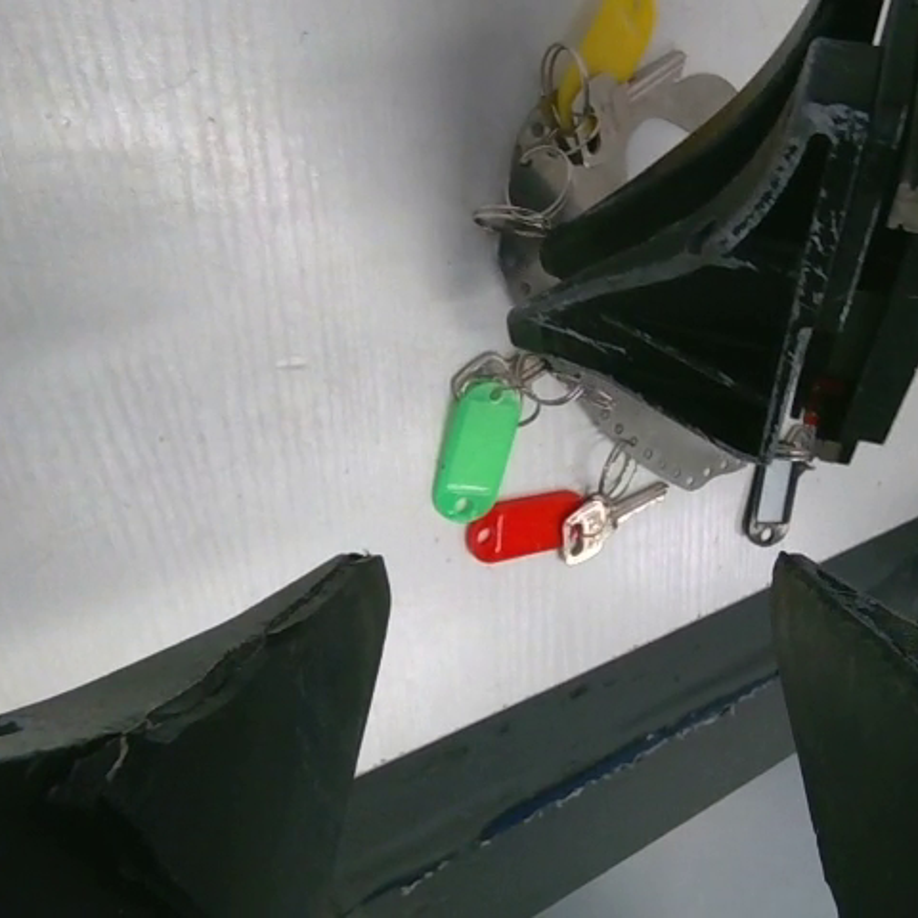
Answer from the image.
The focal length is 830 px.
[request] If you compare how far the red tag at (513, 534) and the yellow tag at (614, 46) are from the gripper's fingertips, which one is farther?
[reply] the yellow tag
[request] As seen in the picture, which way should the gripper move horizontally to make room between itself and the green tag at (484, 419)?
[reply] right
[request] To get the green tag at (484, 419) to the yellow tag at (614, 46), which way does it have to go in the frame: down or up?
[reply] up
